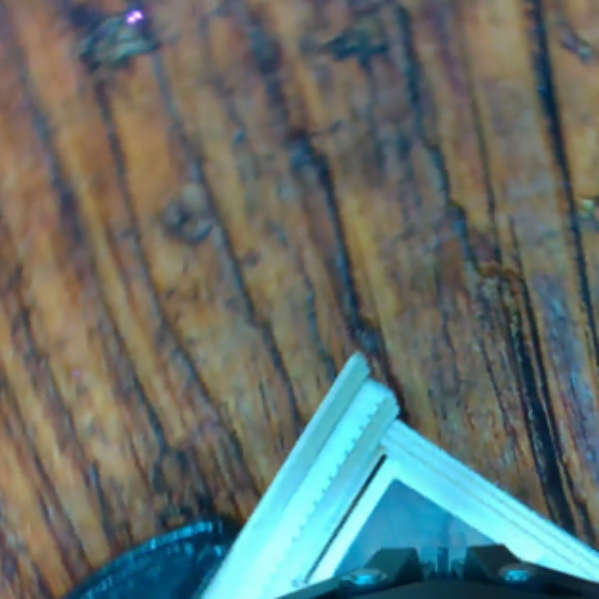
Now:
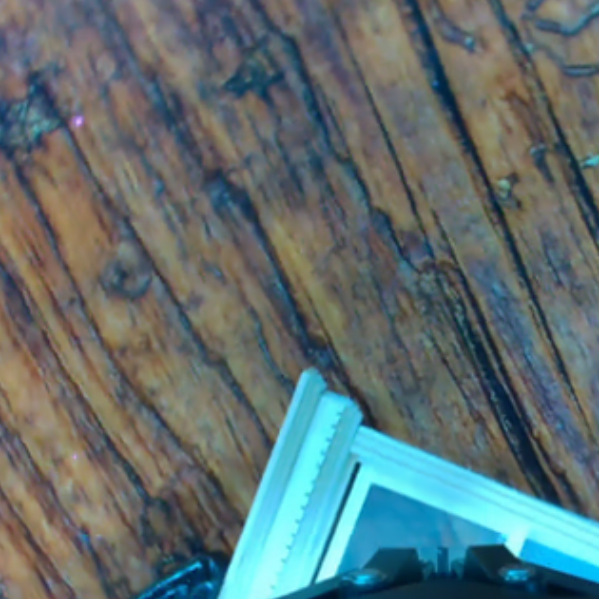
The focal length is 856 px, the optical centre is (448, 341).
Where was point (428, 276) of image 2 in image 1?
[491, 281]
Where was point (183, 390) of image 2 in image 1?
[222, 346]
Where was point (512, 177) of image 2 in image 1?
[597, 199]
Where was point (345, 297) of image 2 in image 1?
[403, 285]
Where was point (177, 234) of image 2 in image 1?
[247, 187]
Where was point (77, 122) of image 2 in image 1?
[168, 50]
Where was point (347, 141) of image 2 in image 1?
[438, 128]
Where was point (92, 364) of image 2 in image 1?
[135, 300]
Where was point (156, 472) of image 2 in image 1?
[179, 422]
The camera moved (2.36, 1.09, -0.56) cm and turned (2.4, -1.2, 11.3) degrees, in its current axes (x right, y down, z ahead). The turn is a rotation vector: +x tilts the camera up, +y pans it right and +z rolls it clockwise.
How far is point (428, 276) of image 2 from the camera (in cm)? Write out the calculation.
Match in image 1: (491, 281)
Lens distortion: small
With the camera's turn undone = (491, 281) rotated by (-2.4, 1.2, -11.3) degrees = (500, 308)
Disparity in x = 500 - 428 = 72 px
Pixels from centre = 500 - 448 = 52 px
Depth = (focal length * move right - pixels from centre * move ahead) / disparity = (856 * 2.36 - 52 * (-0.56)) / 72 = (2020.16 - (-29.12)) / 72 = 2049.28 / 72 = 28.5 cm
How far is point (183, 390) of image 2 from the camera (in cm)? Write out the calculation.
Match in image 1: (222, 346)
Lens distortion: small
With the camera's turn undone = (222, 346) rotated by (-2.4, 1.2, -11.3) degrees = (249, 424)
Disparity in x = 249 - 183 = 66 px
Pixels from centre = 249 - 448 = -199 px
Depth = (focal length * move right - pixels from centre * move ahead) / disparity = (856 * 2.36 - (-199) * (-0.56)) / 66 = (2020.16 - 111.44) / 66 = 1908.72 / 66 = 28.9 cm
